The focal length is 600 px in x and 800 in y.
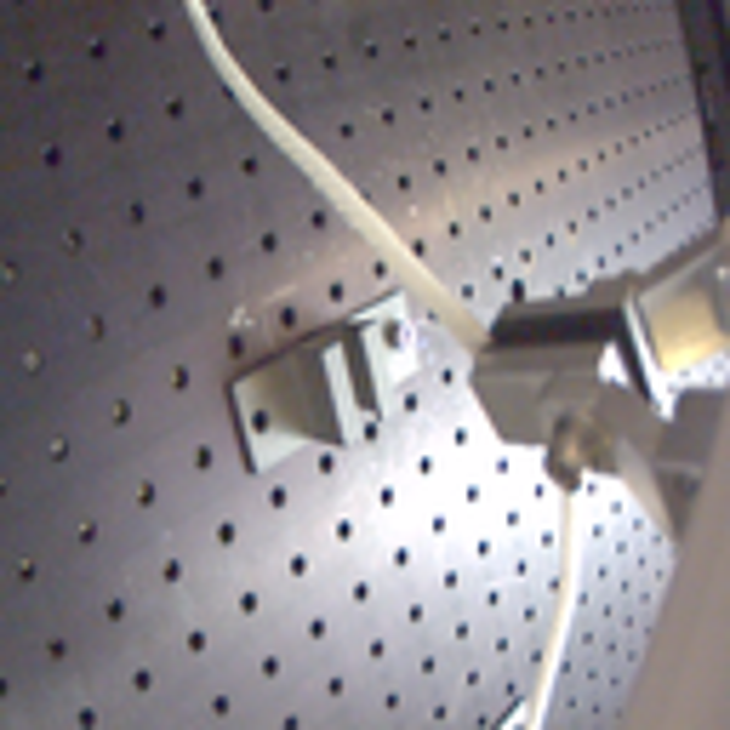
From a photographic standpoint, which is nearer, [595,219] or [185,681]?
[185,681]

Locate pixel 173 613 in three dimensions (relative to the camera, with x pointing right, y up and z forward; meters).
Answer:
(-0.077, -0.071, 0.218)

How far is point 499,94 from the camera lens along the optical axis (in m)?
0.311

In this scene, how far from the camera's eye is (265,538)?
0.240 m

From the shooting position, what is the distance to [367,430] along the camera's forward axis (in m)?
0.272

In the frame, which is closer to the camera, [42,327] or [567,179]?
[42,327]

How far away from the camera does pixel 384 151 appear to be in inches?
10.60

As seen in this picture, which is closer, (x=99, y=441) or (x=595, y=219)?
(x=99, y=441)

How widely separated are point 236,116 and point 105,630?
0.159 m

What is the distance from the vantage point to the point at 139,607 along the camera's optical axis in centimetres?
21.1

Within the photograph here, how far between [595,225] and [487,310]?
109mm

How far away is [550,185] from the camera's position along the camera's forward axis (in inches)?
13.21

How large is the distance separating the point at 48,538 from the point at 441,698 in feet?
0.675

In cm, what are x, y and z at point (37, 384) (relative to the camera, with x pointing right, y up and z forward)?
(-11.7, -0.4, 18.8)

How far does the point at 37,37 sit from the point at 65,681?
0.179 m

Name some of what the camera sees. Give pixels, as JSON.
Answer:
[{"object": "cable", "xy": [316, 173]}]

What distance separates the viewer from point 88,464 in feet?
0.655

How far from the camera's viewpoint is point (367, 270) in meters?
0.265
